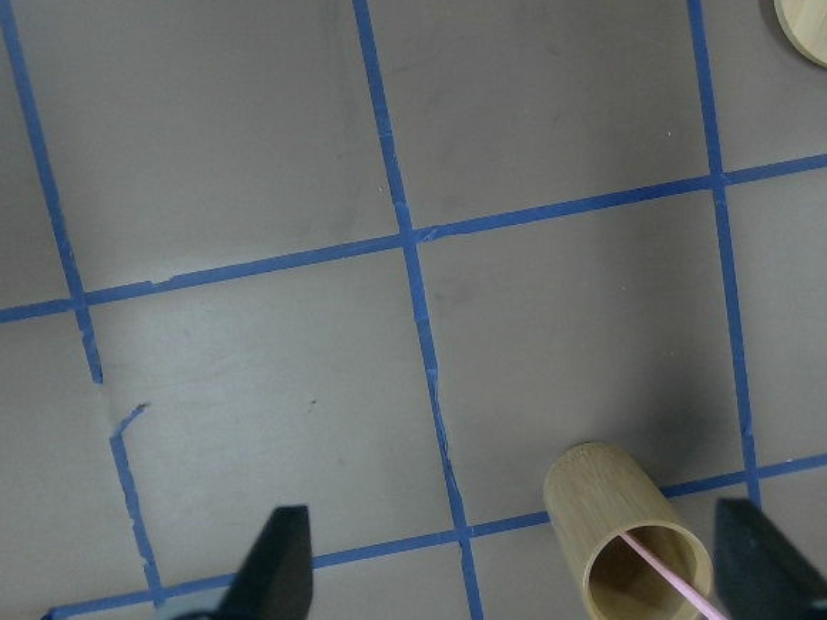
Laterally, the cylinder @ (x=601, y=495) lies away from the gripper tips by 8.3 centimeters to the right.
